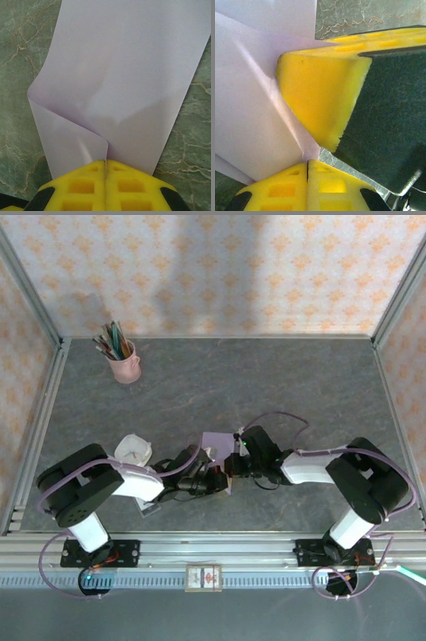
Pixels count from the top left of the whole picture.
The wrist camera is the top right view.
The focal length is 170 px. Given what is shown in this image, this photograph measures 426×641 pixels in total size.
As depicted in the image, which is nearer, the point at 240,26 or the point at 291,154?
the point at 240,26

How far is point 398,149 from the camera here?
0.058 m

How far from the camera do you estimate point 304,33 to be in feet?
0.275

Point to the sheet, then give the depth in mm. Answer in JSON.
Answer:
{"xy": [223, 88], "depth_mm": 58}

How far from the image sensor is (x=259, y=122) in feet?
0.236

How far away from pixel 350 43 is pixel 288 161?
6.4 cm

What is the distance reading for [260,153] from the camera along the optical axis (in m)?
0.074

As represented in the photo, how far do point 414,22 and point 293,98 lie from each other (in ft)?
0.791

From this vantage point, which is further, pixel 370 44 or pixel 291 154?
pixel 291 154

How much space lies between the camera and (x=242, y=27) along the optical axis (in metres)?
0.060

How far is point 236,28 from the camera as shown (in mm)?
58

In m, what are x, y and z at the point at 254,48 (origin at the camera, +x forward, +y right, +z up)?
(0.065, -0.025, 0.022)

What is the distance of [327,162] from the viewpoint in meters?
0.119

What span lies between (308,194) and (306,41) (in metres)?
0.061

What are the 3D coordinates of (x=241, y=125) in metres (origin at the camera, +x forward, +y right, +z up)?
(0.065, -0.031, -0.008)

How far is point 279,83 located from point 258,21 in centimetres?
2.5

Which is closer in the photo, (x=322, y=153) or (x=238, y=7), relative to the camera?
(x=238, y=7)

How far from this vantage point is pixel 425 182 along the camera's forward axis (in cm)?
6.9
